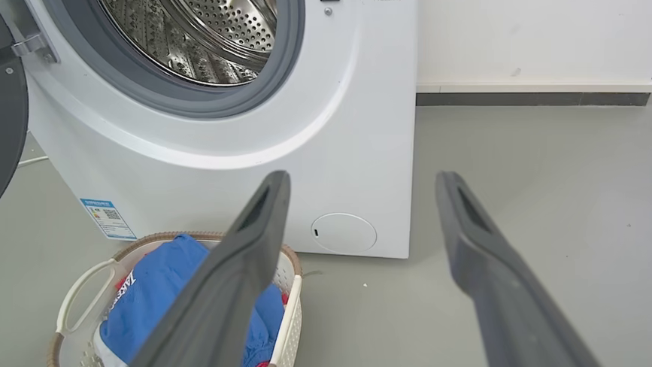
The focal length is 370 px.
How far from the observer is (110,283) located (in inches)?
22.66

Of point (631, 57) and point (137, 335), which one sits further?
point (631, 57)

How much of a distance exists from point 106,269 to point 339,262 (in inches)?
14.97

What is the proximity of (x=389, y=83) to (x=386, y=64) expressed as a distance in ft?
0.083

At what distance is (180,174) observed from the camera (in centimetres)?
61.4

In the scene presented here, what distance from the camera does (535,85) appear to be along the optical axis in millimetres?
992

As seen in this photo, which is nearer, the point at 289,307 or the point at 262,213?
the point at 262,213

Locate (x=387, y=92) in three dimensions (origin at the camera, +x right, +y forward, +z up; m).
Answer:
(0.074, 0.444, 0.112)

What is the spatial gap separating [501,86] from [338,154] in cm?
73.1

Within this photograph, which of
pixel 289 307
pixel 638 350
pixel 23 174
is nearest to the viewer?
pixel 289 307

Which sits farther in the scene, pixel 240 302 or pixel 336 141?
pixel 336 141

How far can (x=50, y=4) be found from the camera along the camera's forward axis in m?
0.477

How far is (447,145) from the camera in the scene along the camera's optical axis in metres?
0.953

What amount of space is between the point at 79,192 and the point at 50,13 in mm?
334

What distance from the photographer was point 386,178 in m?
0.541

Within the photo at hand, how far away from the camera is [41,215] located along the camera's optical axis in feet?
3.069

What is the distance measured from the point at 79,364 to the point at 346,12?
1.848ft

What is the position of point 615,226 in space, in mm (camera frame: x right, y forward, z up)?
(577, 696, -88)

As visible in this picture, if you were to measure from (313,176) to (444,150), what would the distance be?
0.503m

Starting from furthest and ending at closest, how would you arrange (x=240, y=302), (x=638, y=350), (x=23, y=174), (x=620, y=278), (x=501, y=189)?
(x=23, y=174)
(x=501, y=189)
(x=620, y=278)
(x=638, y=350)
(x=240, y=302)

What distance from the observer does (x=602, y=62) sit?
922 millimetres

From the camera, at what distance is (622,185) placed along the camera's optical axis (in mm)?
773

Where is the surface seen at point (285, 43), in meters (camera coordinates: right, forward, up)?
(-0.050, 0.446, 0.170)
